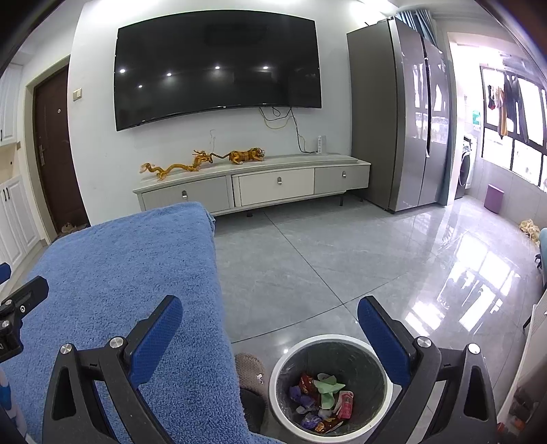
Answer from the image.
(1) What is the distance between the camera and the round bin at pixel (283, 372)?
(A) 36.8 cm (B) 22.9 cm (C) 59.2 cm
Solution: (A) 36.8 cm
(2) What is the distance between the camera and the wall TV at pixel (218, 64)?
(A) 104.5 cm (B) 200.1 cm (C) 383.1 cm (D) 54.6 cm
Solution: (A) 104.5 cm
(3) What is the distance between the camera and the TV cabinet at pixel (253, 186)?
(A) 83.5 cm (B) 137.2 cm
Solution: (B) 137.2 cm
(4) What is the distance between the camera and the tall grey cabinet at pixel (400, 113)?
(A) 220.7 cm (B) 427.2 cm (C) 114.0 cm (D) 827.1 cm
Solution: (C) 114.0 cm
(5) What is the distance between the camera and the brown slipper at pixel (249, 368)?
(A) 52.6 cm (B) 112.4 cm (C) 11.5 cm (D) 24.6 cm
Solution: (A) 52.6 cm
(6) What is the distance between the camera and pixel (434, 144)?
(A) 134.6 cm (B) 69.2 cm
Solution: (A) 134.6 cm
